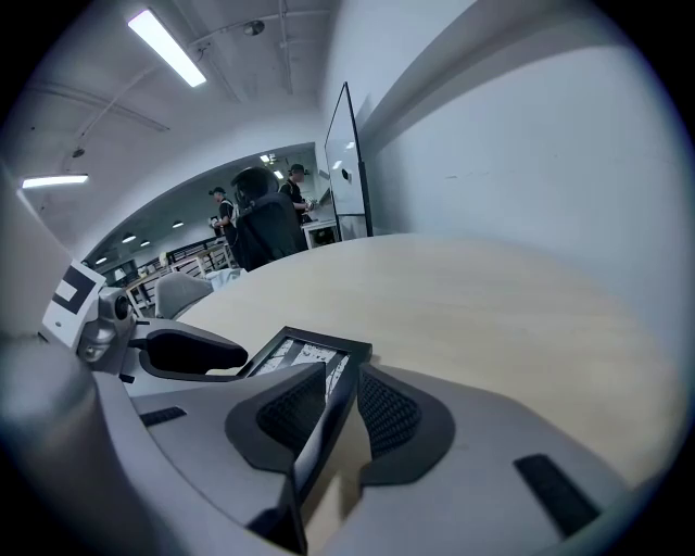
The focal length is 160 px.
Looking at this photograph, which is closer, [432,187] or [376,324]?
[376,324]

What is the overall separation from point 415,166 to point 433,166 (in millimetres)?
168

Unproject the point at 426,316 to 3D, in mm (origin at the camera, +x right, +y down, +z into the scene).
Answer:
(117, 53, 214)

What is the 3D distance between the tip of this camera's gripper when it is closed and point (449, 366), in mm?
123

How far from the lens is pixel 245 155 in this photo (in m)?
2.129

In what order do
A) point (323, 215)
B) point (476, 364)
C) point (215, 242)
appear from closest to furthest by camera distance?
point (476, 364) < point (323, 215) < point (215, 242)

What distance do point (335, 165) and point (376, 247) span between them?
140.3cm

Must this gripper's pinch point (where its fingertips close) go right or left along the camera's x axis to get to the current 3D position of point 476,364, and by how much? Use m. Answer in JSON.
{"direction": "right", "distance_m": 0.141}

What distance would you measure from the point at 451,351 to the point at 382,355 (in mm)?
77

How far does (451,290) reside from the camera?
0.254 meters

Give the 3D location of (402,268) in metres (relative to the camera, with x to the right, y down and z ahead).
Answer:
(0.141, -0.027, 0.379)

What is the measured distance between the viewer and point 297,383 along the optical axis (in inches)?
3.00

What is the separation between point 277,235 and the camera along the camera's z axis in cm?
79.2

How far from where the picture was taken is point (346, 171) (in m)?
1.143

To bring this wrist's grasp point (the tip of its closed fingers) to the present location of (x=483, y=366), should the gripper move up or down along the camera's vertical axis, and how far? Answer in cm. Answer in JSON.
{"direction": "down", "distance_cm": 3.4}

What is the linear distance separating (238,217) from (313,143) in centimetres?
253.0

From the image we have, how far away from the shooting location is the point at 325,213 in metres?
2.743

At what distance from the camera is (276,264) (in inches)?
23.68

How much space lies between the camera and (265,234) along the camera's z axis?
85.1cm

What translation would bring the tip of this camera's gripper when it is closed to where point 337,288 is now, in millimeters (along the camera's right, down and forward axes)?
(-8, -35, 241)

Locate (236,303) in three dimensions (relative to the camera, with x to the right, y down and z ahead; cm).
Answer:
(-26.1, 5.7, 34.8)

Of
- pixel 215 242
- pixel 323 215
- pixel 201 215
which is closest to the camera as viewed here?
pixel 323 215

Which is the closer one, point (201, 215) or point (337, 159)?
point (337, 159)

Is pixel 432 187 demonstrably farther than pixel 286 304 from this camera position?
Yes

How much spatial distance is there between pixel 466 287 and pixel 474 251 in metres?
0.226

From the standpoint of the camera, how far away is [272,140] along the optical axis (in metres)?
2.117

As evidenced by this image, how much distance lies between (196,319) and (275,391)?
1.308 feet
